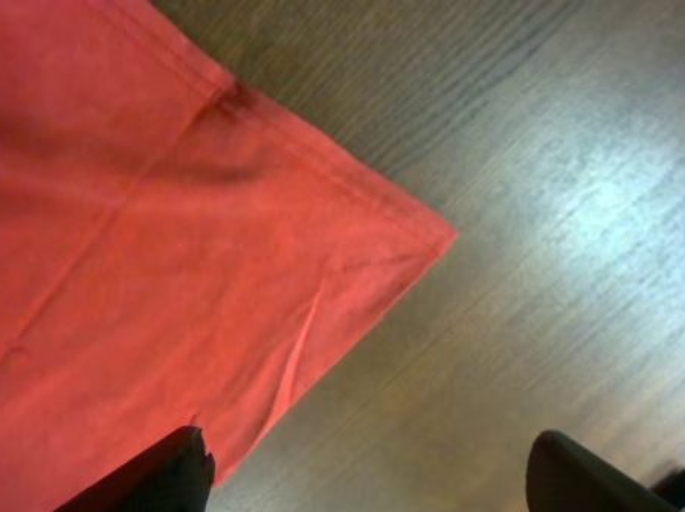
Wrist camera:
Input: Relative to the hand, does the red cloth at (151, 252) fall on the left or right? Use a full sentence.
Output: Compared with the jaws, the red cloth at (151, 252) is off to the left.
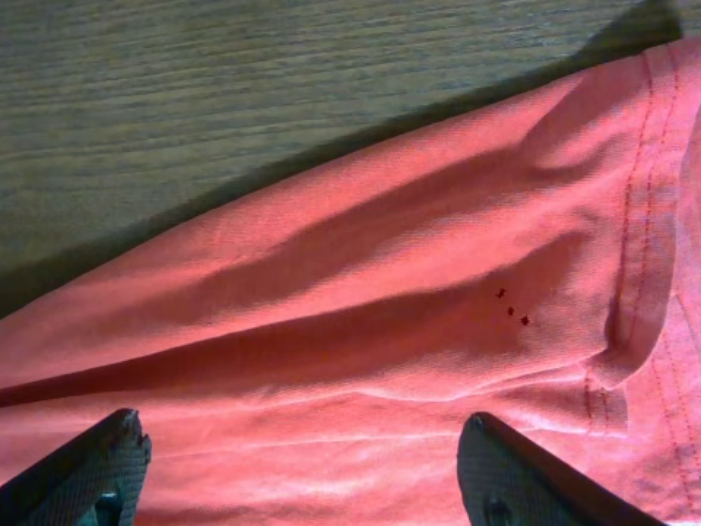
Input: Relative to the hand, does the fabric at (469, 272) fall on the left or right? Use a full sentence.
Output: Compared with the jaws, the fabric at (469, 272) is off to the right.
